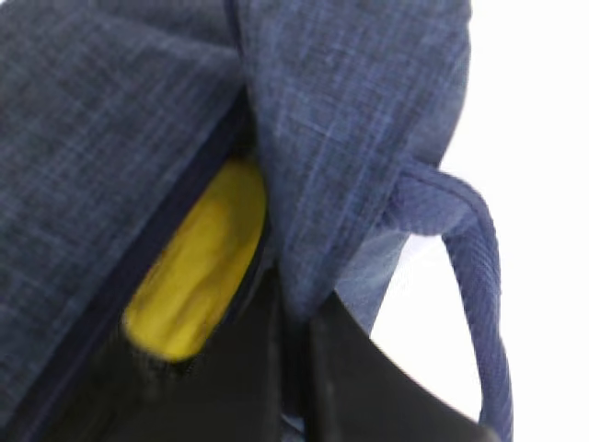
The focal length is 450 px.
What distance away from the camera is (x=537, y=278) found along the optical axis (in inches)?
9.13

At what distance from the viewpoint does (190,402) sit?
64 millimetres

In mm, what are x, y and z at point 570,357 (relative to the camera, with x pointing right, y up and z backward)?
(135, -76, -224)

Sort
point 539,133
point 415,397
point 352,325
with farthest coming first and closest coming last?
point 539,133, point 352,325, point 415,397

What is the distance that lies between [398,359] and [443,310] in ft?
0.146

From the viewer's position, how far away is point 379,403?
64 mm

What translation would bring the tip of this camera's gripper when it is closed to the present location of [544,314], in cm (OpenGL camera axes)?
(12.7, -3.0, -11.0)

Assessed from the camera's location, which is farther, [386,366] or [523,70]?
[523,70]

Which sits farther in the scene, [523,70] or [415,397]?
[523,70]

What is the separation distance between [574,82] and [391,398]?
21.6cm

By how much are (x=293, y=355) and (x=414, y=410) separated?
4.0cm

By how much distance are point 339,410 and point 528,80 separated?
0.736 feet

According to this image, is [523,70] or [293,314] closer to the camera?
[293,314]

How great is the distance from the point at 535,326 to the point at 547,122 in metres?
0.104

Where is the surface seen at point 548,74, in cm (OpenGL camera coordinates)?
(12.6, 6.5, -22.8)

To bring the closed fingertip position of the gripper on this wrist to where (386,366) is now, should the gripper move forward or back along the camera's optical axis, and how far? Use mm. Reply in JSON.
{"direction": "back", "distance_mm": 47}

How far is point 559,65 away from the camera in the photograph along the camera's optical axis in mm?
225

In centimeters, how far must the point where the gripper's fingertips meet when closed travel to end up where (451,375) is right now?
18.0

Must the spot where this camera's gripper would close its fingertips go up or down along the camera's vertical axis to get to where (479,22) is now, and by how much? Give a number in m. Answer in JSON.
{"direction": "up", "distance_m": 0.124}

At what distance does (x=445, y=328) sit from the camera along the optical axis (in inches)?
10.26

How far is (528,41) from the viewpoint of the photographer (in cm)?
23.2

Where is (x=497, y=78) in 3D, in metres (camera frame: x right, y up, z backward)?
(0.107, 0.067, -0.241)

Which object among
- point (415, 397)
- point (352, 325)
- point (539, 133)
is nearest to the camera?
point (415, 397)

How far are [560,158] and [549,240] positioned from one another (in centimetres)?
4.1

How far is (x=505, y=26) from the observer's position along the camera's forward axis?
239mm

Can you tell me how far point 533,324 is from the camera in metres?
0.234

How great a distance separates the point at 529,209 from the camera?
0.767 ft
